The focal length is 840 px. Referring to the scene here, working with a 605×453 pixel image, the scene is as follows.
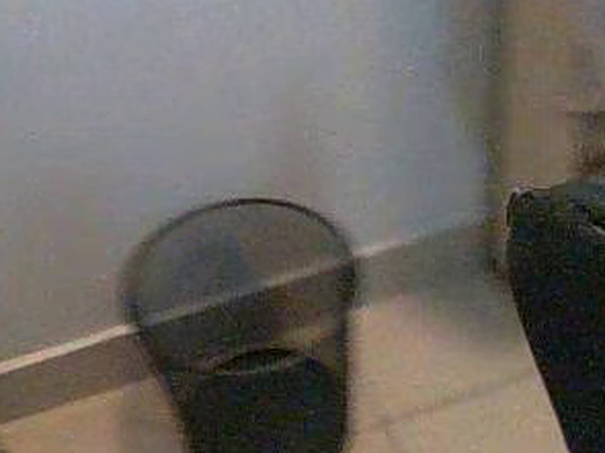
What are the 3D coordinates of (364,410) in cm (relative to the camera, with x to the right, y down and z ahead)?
(6.8, 21.6, 102.9)

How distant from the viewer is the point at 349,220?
1.036 m

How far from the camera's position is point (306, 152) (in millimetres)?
955

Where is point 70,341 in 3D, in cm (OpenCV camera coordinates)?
(-28.1, 14.1, 100.1)

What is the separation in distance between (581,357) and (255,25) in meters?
0.791

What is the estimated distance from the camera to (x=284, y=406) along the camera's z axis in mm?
886

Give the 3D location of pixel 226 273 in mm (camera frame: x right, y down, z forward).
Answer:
(-94, 58, 1020)

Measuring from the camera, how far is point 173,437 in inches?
39.88

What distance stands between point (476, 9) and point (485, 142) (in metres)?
0.176

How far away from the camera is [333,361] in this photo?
0.918 m

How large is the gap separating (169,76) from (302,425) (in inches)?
15.40

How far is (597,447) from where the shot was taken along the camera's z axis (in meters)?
0.087

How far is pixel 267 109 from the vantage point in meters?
0.905

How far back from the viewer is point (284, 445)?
917 mm

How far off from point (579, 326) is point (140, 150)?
2.687 feet

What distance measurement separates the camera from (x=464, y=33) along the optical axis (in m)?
0.938
